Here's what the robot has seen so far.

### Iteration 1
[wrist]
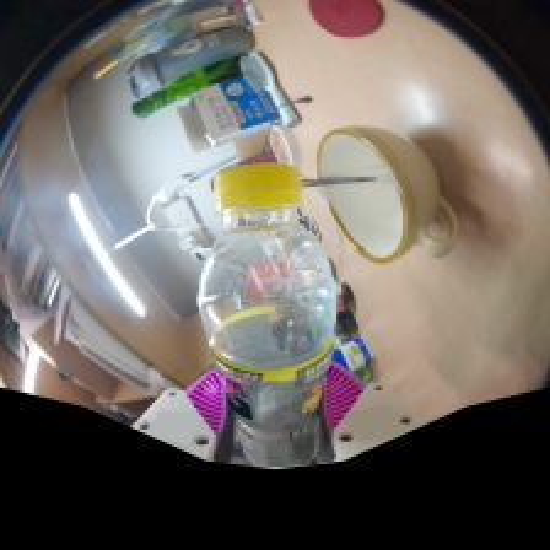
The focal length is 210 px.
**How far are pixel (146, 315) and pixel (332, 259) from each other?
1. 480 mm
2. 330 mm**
1.

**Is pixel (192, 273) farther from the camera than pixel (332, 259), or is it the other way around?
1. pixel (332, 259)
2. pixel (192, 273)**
2.


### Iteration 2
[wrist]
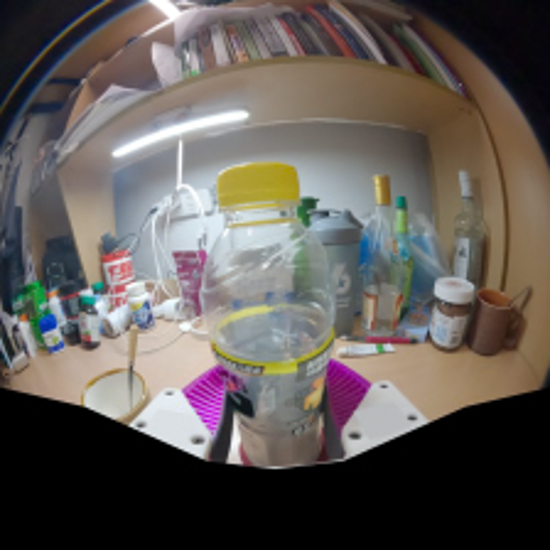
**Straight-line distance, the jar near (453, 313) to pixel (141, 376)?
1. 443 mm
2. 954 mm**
1.

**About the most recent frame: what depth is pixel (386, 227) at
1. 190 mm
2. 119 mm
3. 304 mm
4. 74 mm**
3.

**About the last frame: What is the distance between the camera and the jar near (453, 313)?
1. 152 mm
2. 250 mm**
2.

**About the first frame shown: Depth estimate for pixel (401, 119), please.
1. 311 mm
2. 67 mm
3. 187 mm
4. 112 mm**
4.

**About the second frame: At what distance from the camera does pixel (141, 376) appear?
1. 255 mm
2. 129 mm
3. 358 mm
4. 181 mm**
4.

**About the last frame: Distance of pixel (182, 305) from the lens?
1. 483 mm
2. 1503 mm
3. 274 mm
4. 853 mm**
1.

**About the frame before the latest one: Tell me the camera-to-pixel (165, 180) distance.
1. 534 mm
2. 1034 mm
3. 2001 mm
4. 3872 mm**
1.

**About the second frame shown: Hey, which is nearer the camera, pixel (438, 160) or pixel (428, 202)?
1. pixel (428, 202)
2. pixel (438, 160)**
2.

